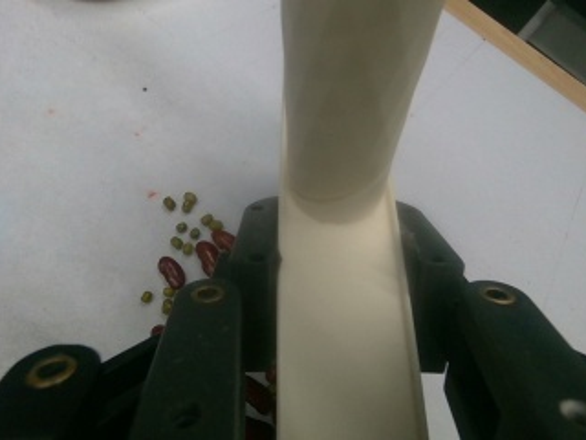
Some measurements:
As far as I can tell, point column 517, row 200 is 0.245 meters from the camera.
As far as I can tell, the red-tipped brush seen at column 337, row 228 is 0.092 meters from the camera.
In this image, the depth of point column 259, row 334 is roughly 0.080 meters.
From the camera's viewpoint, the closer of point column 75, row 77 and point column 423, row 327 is point column 423, row 327.
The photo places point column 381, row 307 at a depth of 0.080 meters.
